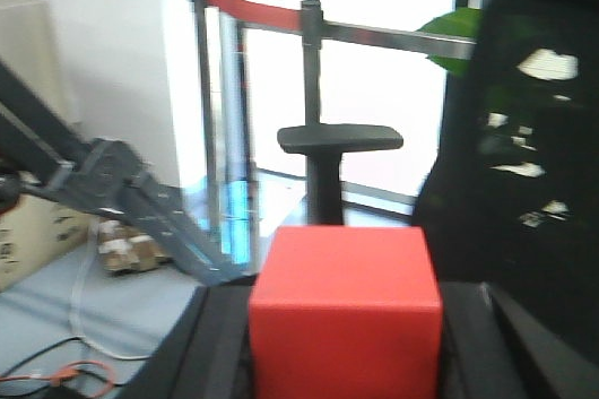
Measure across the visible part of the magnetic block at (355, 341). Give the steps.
Physical size ≈ 3.0 cm
Edges: (249, 339), (440, 344)
Size in the image = √((440 − 249)² + (344 − 339)²) = 191 px
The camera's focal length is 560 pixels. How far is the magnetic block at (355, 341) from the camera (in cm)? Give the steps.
Depth = focal length × physical size ÷ size in the image = 560 × 3.0 ÷ 191 = 8.8 cm
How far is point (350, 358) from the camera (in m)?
0.089
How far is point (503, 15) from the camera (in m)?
0.862
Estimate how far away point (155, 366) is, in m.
0.086
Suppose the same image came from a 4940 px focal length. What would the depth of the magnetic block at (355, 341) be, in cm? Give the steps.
Depth = focal length × physical size ÷ size in the image = 4940 × 3.0 ÷ 191 = 77.6 cm
